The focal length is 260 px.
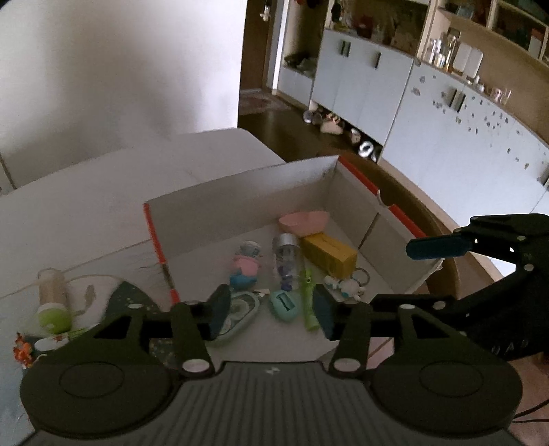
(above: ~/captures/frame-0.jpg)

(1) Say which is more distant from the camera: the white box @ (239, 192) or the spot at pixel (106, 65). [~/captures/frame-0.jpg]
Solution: spot at pixel (106, 65)
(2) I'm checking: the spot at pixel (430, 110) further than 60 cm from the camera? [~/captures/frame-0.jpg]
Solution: yes
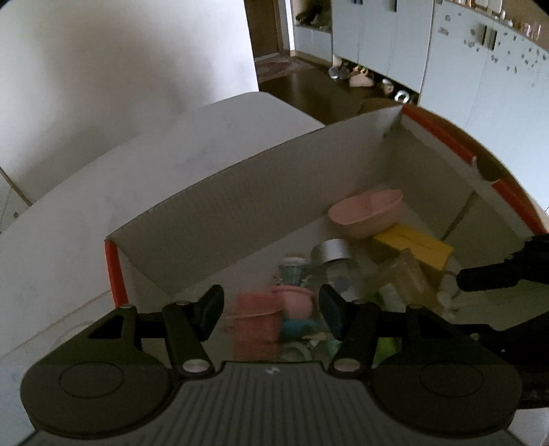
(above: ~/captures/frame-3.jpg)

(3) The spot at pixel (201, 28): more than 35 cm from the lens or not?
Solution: yes
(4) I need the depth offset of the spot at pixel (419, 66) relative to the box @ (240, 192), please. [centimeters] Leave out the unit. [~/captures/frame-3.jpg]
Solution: 108.3
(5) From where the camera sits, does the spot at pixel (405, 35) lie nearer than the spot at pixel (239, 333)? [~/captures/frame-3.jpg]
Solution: no
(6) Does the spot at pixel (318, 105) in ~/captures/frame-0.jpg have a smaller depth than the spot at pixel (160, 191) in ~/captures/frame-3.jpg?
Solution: no
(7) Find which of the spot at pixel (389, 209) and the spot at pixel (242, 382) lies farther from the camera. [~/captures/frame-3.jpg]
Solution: spot at pixel (389, 209)
